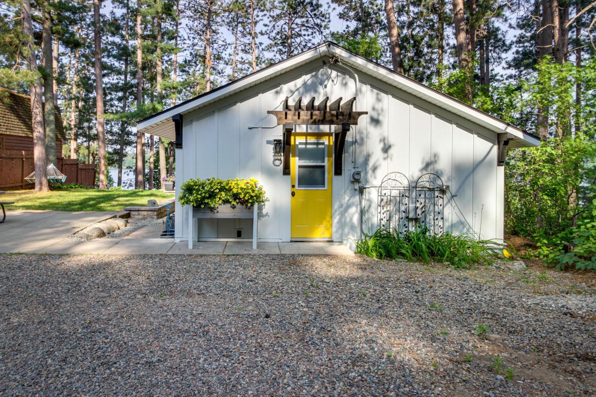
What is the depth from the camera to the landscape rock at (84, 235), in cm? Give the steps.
Opposite edges: (76, 234), (95, 238)
Real size across the view ≈ 37.9 cm
Apparent size = √((95 - 76)² + (238 - 234)²) = 19 px
Focal length ≈ 350 px
Depth = focal length × real size / apparent size = 350 × 37.9 / 19 = 698.2 cm
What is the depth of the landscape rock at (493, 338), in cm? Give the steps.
Opposite edges: (485, 336), (502, 340)
Real size across the view ≈ 15.3 cm
Apparent size = √((502 - 485)² + (340 - 336)²) = 17 px
Depth = focal length × real size / apparent size = 350 × 15.3 / 17 = 315.0 cm
